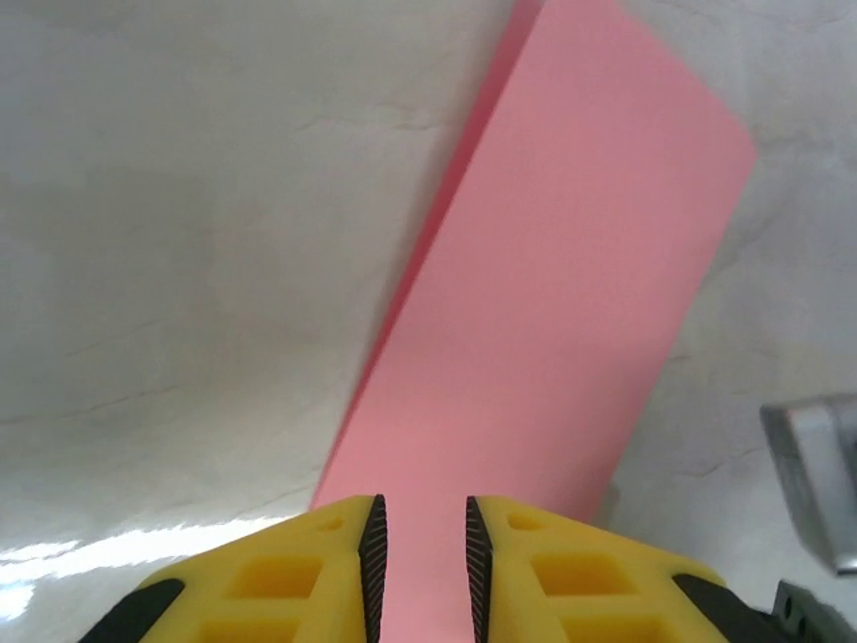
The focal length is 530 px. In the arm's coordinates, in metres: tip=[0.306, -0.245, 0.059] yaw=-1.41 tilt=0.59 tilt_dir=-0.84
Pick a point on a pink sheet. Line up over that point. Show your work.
Pink sheet: at (561, 268)
Going straight down, the gripper lands at: (340, 446)
Offset right in the image ≈ 0.068 m
Offset up in the image ≈ 0.042 m
Image right, in the arm's axes = (cos(yaw), sin(yaw)) = (cos(-1.41), sin(-1.41)) = (0.160, -0.987)
Image up, in the arm's axes = (-sin(yaw), cos(yaw)) = (0.987, 0.160)
Move = offset right * image right + offset up * image up = 0.068 * (0.160, -0.987) + 0.042 * (0.987, 0.160) = (0.052, -0.060) m
New position = tip + move = (0.306, -0.245) + (0.052, -0.060) = (0.358, -0.305) m
Length of the move = sqrt(0.052^2 + (-0.060)^2) = 0.079 m
Lined up before the move (within 0.02 m)? 0.079 >= 0.02, so no
